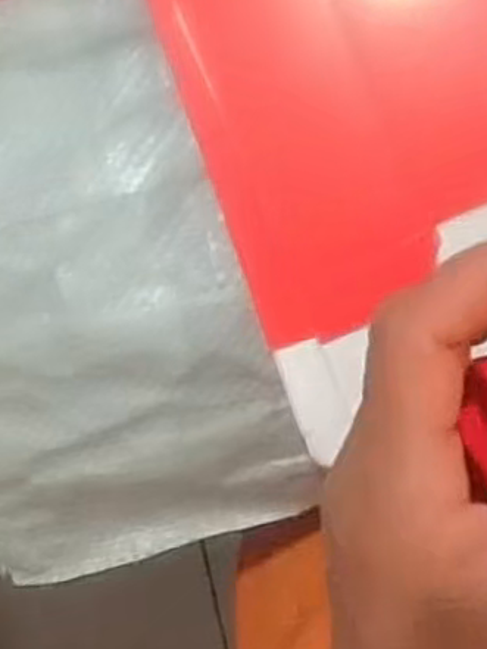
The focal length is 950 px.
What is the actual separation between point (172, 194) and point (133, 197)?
0.047 ft

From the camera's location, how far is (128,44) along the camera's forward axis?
343 mm

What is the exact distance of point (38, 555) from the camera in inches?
15.82

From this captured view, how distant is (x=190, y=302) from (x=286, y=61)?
0.092 metres

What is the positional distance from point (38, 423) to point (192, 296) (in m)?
0.079

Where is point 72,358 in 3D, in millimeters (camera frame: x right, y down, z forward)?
(-63, 12, 348)

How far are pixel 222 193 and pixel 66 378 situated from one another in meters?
0.095

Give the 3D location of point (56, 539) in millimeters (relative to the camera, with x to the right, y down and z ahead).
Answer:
(-78, 90, 398)

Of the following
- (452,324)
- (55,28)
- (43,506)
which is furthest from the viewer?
(43,506)

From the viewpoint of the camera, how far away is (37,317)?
1.134ft

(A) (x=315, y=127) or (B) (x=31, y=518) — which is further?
(B) (x=31, y=518)

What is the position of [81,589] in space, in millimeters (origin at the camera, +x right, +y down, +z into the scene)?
(-189, 309, 1110)

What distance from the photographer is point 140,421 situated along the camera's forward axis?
0.357m

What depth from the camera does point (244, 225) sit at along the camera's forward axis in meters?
0.313

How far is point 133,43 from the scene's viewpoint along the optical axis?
342 millimetres

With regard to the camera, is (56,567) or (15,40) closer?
(15,40)

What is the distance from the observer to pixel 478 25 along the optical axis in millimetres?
306

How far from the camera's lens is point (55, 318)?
1.131 ft

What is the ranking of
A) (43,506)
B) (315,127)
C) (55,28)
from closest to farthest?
(315,127) < (55,28) < (43,506)

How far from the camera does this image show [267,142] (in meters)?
0.313

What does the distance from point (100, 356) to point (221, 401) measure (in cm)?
4.8

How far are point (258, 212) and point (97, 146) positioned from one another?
72 mm

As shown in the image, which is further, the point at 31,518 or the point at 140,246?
the point at 31,518
